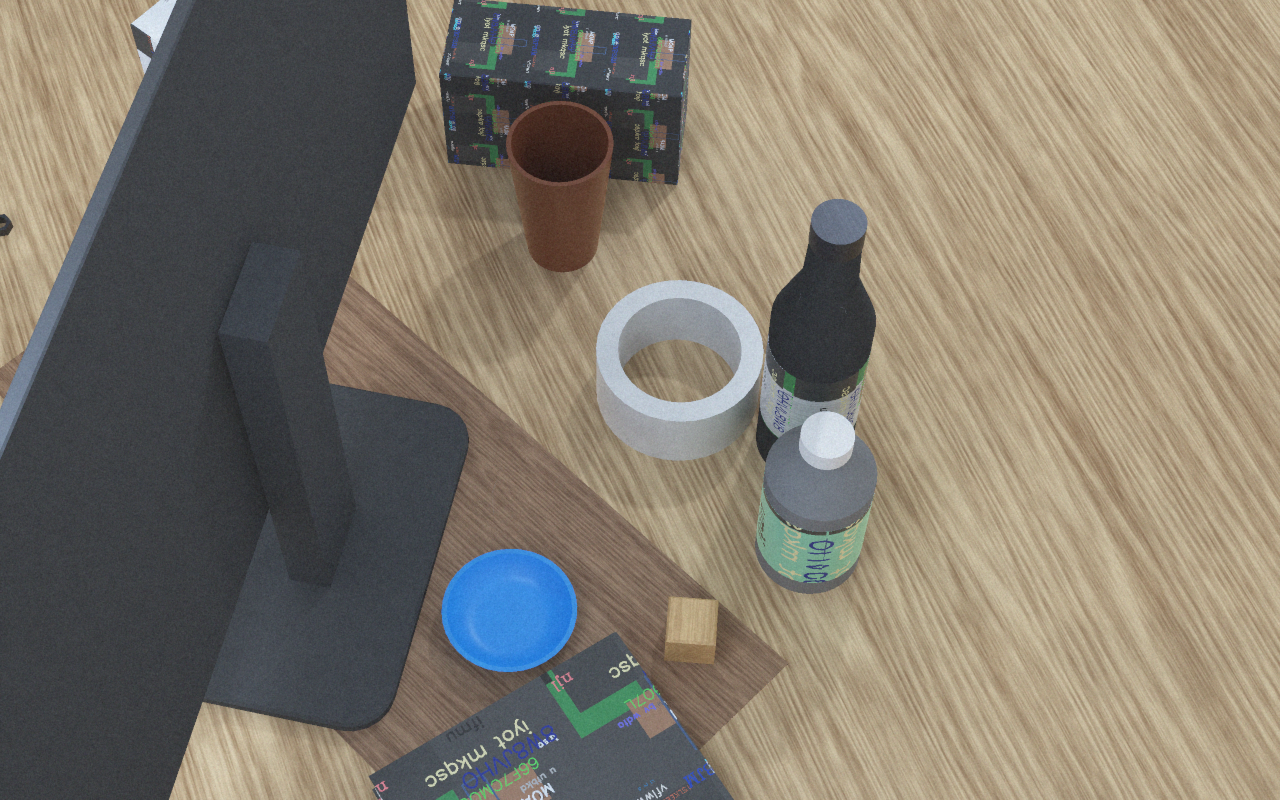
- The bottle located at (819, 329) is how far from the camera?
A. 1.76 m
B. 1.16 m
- B
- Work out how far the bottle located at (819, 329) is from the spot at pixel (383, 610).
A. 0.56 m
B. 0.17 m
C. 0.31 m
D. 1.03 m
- C
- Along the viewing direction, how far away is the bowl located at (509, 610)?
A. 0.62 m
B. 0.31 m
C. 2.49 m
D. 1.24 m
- D
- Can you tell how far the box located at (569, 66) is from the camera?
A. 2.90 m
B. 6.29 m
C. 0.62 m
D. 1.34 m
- D
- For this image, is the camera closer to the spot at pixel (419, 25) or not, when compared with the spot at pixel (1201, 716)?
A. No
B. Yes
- A
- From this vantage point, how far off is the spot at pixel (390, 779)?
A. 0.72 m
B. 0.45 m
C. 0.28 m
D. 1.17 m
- D
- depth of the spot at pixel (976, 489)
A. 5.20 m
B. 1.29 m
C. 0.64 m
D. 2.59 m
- B
